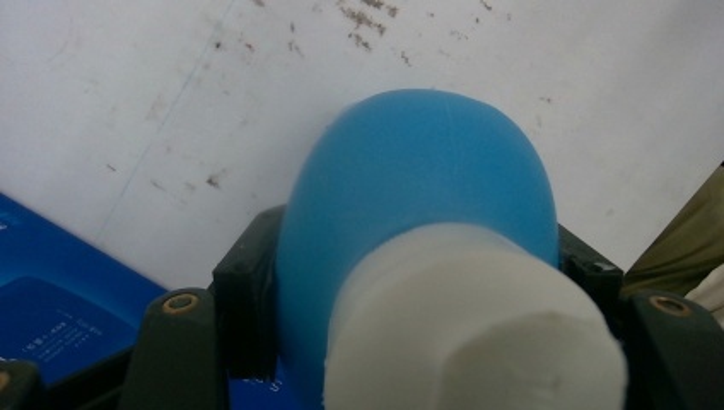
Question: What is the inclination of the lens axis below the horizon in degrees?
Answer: around 77 degrees

